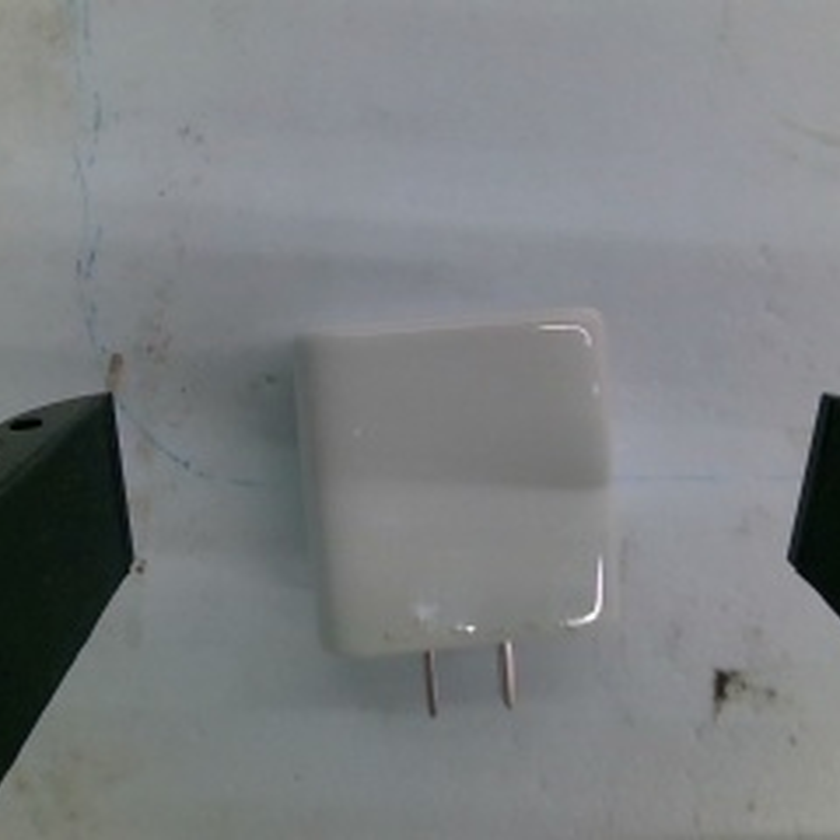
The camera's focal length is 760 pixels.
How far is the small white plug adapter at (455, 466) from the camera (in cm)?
11.0
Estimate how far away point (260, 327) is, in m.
0.133
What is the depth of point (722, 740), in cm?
14.5
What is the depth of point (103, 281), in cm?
13.1
